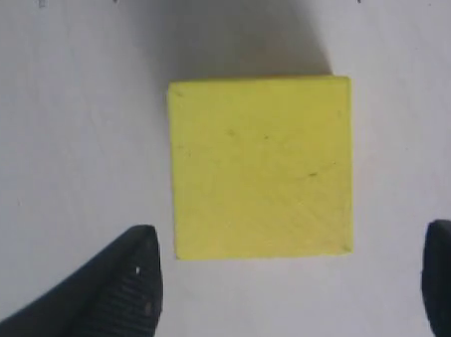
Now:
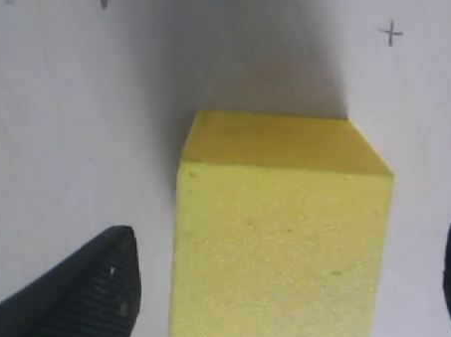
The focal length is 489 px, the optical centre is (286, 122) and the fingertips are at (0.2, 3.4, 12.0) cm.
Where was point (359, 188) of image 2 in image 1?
[322, 91]
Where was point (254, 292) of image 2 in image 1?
[243, 198]
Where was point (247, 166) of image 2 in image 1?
[223, 81]
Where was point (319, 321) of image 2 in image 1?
[304, 222]
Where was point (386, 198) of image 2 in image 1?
[346, 98]
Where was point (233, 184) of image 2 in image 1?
[214, 99]
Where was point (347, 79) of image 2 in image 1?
[326, 37]
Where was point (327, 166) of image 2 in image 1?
[293, 79]
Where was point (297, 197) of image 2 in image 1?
[269, 105]
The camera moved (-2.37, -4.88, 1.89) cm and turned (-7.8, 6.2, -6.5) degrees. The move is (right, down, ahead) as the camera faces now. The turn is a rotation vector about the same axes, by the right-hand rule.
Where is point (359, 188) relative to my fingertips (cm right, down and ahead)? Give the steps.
Same point in image 1: (322, 91)
Lens distortion: small
With the camera's turn undone = (322, 91) rotated by (7.8, -6.2, 6.5) degrees = (276, 25)
Parallax in y = 25 - 188 = -163 px
Pixels from centre = 25 - 122 = -97 px
Depth = (focal length * move down - pixels from centre * move ahead) / parallax = (489 * (-4.88) - (-97) * 1.89) / (-163) = (-2386.32 - (-183.33)) / (-163) = -2202.99 / (-163) = 13.5 cm
Right of the camera = (x - centre x) * depth / focal length = (359 - 286) * 13.5 / 489 = 2.0 cm
Down from the camera = (y - centre y) * depth / focal length = (188 - 122) * 13.5 / 489 = 1.8 cm
From the fingertips = (right, down, depth) - fingertips = (2.0, 1.8, 13.5) - (0.2, 3.4, 12.0) = (1.8, -1.6, 1.5) cm
If I closed now, would that point be between the fingertips? no
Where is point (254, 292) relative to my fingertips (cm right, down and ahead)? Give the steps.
Same point in image 1: (243, 198)
Lens distortion: small
With the camera's turn undone = (243, 198) rotated by (7.8, -6.2, 6.5) degrees = (185, 123)
Parallax in y = 123 - 292 = -169 px
Pixels from centre = 123 - 122 = 1 px
Depth = (focal length * move down - pixels from centre * move ahead) / parallax = (489 * (-4.88) - 1 * 1.89) / (-169) = (-2386.32 - 1.89) / (-169) = -2388.21 / (-169) = 14.1 cm
Right of the camera = (x - centre x) * depth / focal length = (254 - 286) * 14.1 / 489 = -0.9 cm
Down from the camera = (y - centre y) * depth / focal length = (292 - 122) * 14.1 / 489 = 4.9 cm
From the fingertips = (right, down, depth) - fingertips = (-0.9, 4.9, 14.1) - (0.2, 3.4, 12.0) = (-1.1, 1.5, 2.1) cm
If I closed now, would that point be between the fingertips? no
